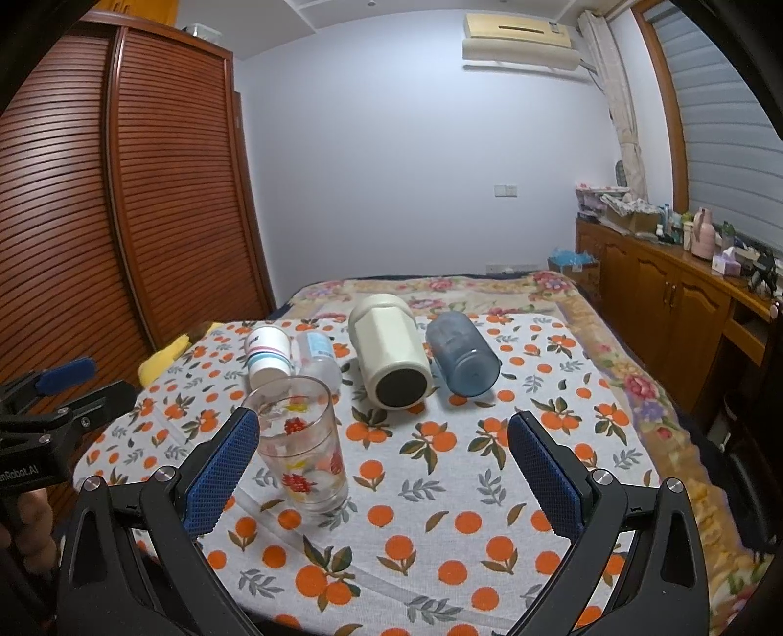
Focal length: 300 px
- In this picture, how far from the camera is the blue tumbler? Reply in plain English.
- Approximately 30.6 cm.
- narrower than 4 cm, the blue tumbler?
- Nope
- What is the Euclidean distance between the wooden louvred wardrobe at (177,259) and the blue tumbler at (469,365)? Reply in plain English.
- About 104.0 cm apart.
